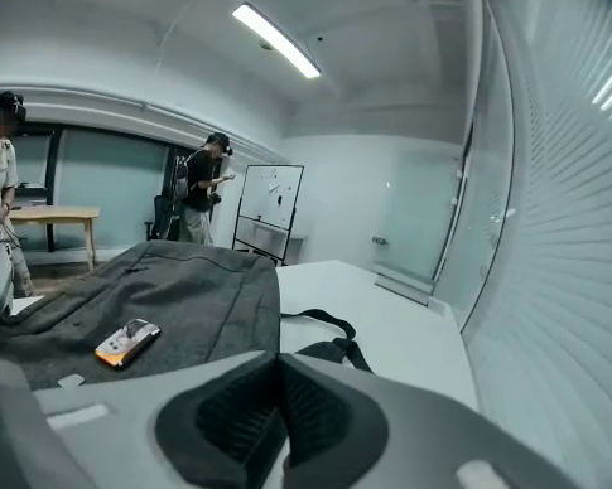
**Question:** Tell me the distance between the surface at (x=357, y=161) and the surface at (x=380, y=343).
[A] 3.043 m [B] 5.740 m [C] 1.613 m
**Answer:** [A] 3.043 m

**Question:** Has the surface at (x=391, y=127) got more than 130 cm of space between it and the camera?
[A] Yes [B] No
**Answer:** [A] Yes

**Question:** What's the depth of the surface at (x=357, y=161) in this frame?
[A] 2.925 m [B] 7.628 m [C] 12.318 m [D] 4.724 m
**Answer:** [A] 2.925 m

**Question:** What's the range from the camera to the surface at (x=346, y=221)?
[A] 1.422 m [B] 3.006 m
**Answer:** [B] 3.006 m

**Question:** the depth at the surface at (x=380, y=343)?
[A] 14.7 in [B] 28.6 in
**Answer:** [A] 14.7 in

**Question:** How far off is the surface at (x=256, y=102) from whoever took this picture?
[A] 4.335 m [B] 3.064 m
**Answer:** [B] 3.064 m

